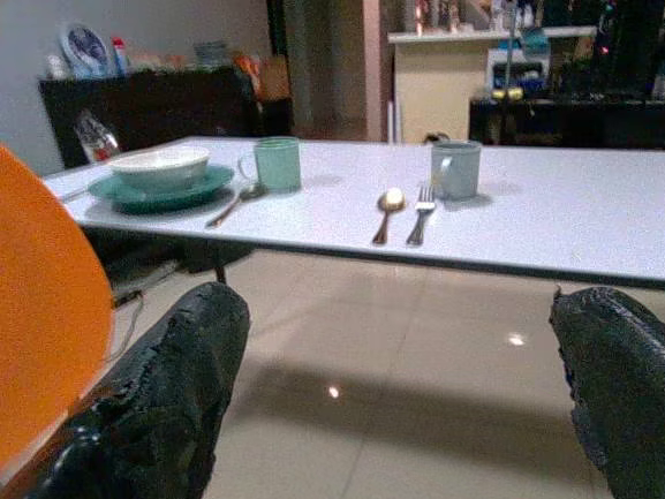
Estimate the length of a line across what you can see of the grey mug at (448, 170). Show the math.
Physical size ≈ 7.1 cm
Opposite edges: (431, 169), (478, 173)
Size in the image = √((478 − 431)² + (173 − 169)²) = 47 px
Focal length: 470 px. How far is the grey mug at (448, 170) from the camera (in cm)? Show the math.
Depth = focal length × physical size ÷ size in the image = 470 × 7.1 ÷ 47 = 71.0 cm
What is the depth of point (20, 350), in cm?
26.6
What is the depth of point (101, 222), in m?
0.693
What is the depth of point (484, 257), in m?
0.542
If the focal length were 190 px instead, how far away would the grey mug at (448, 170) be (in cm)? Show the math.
Depth = focal length × physical size ÷ size in the image = 190 × 7.1 ÷ 47 = 28.7 cm
